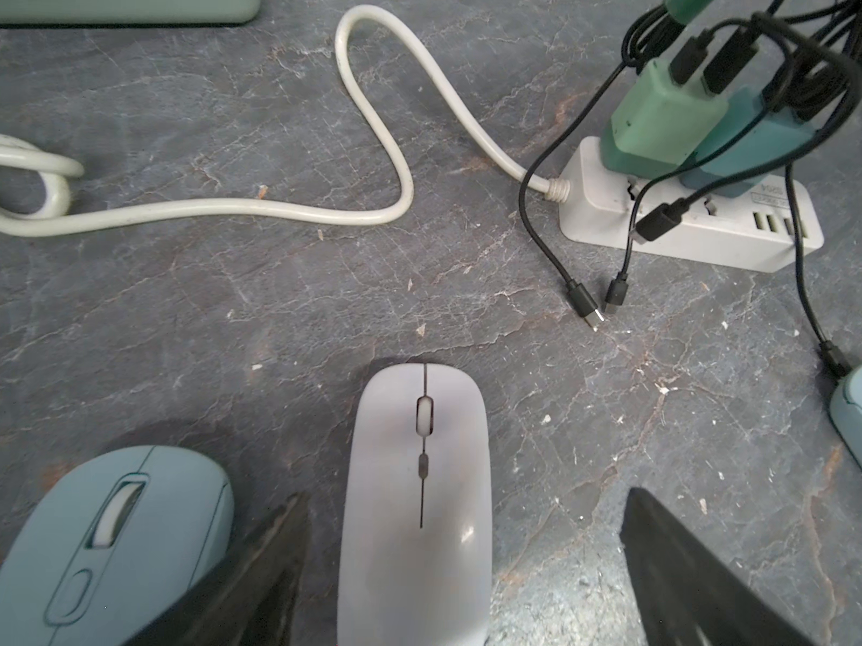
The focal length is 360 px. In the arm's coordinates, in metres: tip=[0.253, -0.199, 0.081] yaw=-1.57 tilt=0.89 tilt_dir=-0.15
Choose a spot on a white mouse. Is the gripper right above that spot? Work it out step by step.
White mouse: at (414, 590)
Spot straight below the gripper: (441, 505)
Gap right in the image ≈ -0.009 m
Gap up in the image ≈ -0.024 m
Image right, in the arm's axes = (cos(yaw), sin(yaw)) = (cos(-1.57), sin(-1.57)) = (0.001, -1.000)
Image up, in the arm's axes = (-sin(yaw), cos(yaw)) = (1.000, 0.001)
Move = gap right * image right + gap up * image up = -0.009 * (0.001, -1.000) + (-0.024) * (1.000, 0.001) = (-0.024, 0.009) m
New position = tip + move = (0.253, -0.199) + (-0.024, 0.009) = (0.229, -0.190) m
Distance to move = sqrt((-0.024)^2 + 0.009^2) = 0.026 m
Lined up (within 0.02 m)? 0.026 >= 0.02, so no
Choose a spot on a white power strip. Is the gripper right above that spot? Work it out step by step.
White power strip: at (734, 232)
Spot straight below the gripper: (441, 505)
Gap right in the image ≈ 0.163 m
Gap up in the image ≈ 0.130 m
Image right, in the arm's axes = (cos(yaw), sin(yaw)) = (cos(-1.57), sin(-1.57)) = (0.001, -1.000)
Image up, in the arm's axes = (-sin(yaw), cos(yaw)) = (1.000, 0.001)
Move = gap right * image right + gap up * image up = 0.163 * (0.001, -1.000) + 0.130 * (1.000, 0.001) = (0.130, -0.163) m
New position = tip + move = (0.253, -0.199) + (0.130, -0.163) = (0.383, -0.362) m
Distance to move = sqrt(0.130^2 + (-0.163)^2) = 0.208 m
Lined up (within 0.02 m)? 0.208 >= 0.02, so no
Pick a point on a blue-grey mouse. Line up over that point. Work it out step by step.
Blue-grey mouse: at (123, 536)
Spot straight below the gripper: (441, 505)
Gap right in the image ≈ -0.100 m
Gap up in the image ≈ -0.007 m
Image right, in the arm's axes = (cos(yaw), sin(yaw)) = (cos(-1.57), sin(-1.57)) = (0.001, -1.000)
Image up, in the arm's axes = (-sin(yaw), cos(yaw)) = (1.000, 0.001)
Move = gap right * image right + gap up * image up = -0.100 * (0.001, -1.000) + (-0.007) * (1.000, 0.001) = (-0.007, 0.100) m
New position = tip + move = (0.253, -0.199) + (-0.007, 0.100) = (0.246, -0.099) m
Distance to move = sqrt((-0.007)^2 + 0.100^2) = 0.100 m
Lined up already (within 0.02 m)? 0.100 >= 0.02, so no
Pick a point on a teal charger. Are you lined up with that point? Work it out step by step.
Teal charger: at (780, 133)
Spot straight below the gripper: (441, 505)
Gap right in the image ≈ 0.151 m
Gap up in the image ≈ 0.150 m
Image right, in the arm's axes = (cos(yaw), sin(yaw)) = (cos(-1.57), sin(-1.57)) = (0.001, -1.000)
Image up, in the arm's axes = (-sin(yaw), cos(yaw)) = (1.000, 0.001)
Move = gap right * image right + gap up * image up = 0.151 * (0.001, -1.000) + 0.150 * (1.000, 0.001) = (0.150, -0.151) m
New position = tip + move = (0.253, -0.199) + (0.150, -0.151) = (0.403, -0.350) m
Distance to move = sqrt(0.150^2 + (-0.151)^2) = 0.213 m
Lined up (within 0.02 m)? 0.213 >= 0.02, so no
